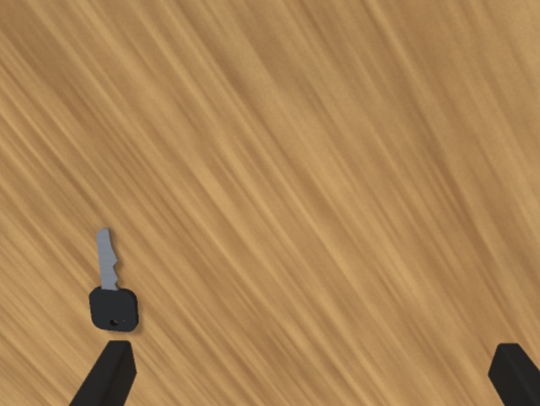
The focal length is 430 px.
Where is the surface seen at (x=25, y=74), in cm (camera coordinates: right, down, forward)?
(-9.7, -5.0, 17.9)

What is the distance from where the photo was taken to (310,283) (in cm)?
18.8

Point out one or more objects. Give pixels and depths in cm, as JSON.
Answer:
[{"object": "key", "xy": [110, 293], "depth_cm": 20.0}]

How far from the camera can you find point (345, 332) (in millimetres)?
192

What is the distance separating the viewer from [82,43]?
173 mm

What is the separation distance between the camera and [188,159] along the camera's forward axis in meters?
0.18

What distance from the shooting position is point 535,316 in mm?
177

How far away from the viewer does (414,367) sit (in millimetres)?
192

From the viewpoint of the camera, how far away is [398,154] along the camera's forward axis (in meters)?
0.17

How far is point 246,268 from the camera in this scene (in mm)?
190

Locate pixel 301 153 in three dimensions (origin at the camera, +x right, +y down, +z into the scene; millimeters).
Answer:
(13, -19, 172)
